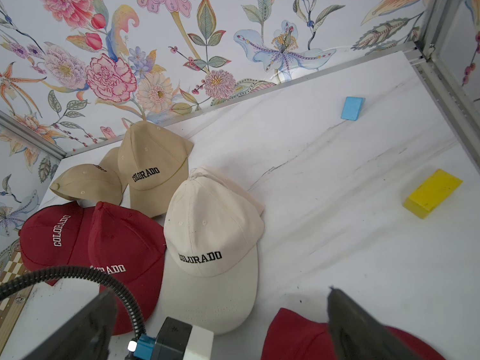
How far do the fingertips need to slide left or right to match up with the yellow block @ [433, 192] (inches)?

Right: 11.3 in

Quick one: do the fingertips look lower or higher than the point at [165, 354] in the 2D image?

Higher

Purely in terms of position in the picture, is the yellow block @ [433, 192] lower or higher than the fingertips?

Higher

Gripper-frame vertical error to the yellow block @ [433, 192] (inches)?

Down: 2.3 in

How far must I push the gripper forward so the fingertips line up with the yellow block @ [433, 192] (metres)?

0.195 m

